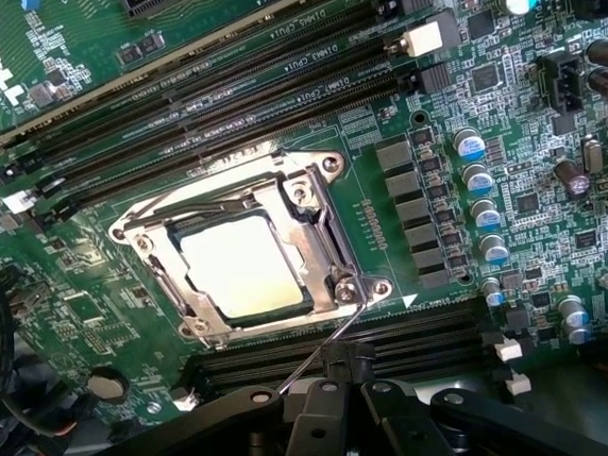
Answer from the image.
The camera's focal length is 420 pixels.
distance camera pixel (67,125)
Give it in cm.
15.2 cm
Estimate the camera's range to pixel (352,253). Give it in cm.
16.2 cm
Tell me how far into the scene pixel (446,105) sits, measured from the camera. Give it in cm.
13.0 cm
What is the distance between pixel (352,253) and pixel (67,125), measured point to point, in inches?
4.5 in
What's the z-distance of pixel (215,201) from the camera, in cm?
15.8 cm
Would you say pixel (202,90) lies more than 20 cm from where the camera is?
No
